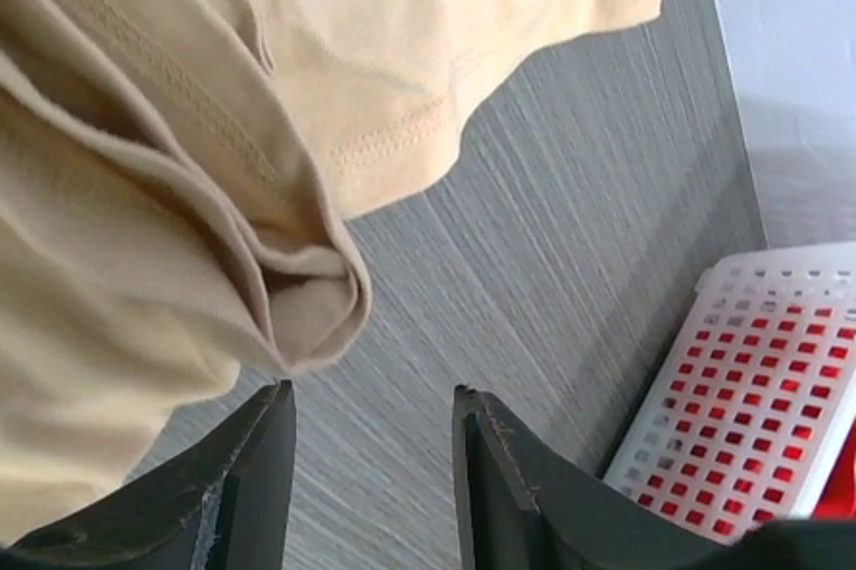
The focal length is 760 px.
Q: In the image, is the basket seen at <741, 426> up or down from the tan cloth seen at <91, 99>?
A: down
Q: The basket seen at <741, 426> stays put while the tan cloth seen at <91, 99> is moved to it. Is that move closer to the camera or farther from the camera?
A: farther
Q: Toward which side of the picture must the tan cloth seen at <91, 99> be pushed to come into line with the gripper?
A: right
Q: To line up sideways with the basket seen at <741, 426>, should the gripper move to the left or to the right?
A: right
